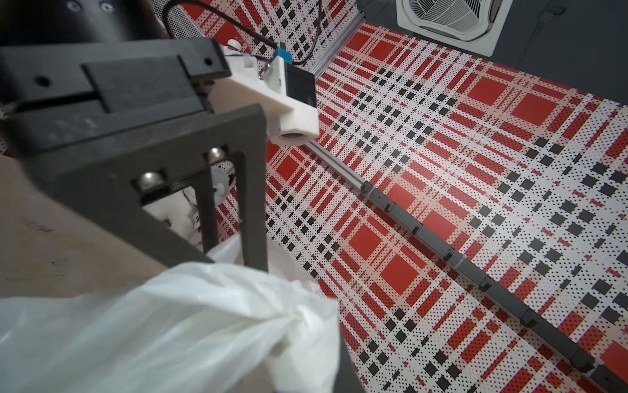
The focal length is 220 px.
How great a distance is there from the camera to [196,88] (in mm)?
90

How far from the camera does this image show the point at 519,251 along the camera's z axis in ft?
1.58

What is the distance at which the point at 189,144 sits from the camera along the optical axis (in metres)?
0.07

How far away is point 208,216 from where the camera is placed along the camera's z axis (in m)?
0.17

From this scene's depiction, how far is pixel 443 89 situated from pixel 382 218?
0.40 metres

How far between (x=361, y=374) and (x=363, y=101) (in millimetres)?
739

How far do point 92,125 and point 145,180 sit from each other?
1.8cm

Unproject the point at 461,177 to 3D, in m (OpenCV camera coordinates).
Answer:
(0.375, -0.038, 0.568)

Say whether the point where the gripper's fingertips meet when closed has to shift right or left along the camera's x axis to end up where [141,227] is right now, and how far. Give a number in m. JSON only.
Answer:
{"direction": "left", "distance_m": 0.057}

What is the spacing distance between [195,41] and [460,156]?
658mm

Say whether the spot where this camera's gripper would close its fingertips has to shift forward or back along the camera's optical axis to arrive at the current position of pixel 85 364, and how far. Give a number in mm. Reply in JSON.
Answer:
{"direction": "back", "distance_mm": 34}

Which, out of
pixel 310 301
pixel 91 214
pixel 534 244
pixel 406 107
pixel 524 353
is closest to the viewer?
pixel 91 214

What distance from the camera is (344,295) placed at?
609 millimetres

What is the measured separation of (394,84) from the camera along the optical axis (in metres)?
0.72

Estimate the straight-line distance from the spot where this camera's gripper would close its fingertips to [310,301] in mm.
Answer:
16

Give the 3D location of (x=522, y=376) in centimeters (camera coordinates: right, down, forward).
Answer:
(40.6, 33.6, 43.2)

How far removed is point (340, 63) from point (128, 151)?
2.943ft

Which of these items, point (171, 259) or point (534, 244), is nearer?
point (171, 259)

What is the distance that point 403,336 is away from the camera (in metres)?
0.53

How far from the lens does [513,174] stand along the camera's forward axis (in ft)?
1.73

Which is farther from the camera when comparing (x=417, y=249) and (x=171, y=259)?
(x=417, y=249)

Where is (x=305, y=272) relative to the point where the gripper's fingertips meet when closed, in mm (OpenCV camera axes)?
(-6, -13, 17)

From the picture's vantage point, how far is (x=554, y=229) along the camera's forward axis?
1.544ft

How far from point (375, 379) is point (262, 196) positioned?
2.044 feet

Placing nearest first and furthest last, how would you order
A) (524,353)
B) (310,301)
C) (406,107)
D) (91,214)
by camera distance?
(91,214), (310,301), (524,353), (406,107)

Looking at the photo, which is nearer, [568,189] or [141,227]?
[141,227]

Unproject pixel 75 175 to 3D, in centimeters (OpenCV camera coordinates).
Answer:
(-6.3, -0.4, 5.7)
